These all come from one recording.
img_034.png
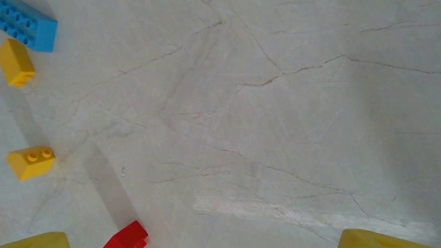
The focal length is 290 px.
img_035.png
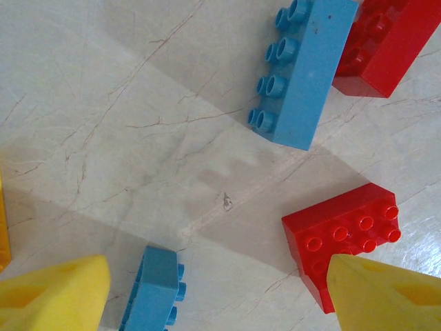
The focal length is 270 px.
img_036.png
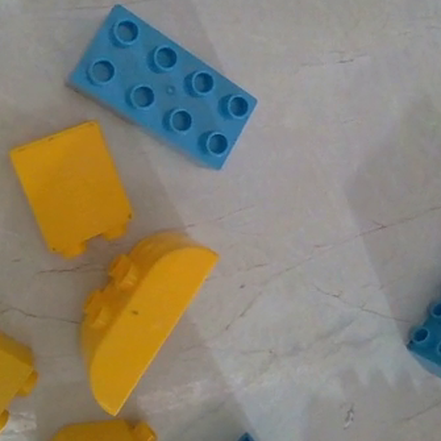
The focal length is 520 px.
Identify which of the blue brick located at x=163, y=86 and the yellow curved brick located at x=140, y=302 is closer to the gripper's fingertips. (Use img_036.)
the yellow curved brick

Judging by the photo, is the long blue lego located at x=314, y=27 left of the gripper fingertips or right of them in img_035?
right

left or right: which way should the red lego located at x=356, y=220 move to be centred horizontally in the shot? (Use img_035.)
left

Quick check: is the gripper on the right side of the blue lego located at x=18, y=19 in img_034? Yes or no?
yes

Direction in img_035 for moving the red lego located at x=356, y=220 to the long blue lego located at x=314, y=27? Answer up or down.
up

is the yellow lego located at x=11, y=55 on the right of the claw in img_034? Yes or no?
no

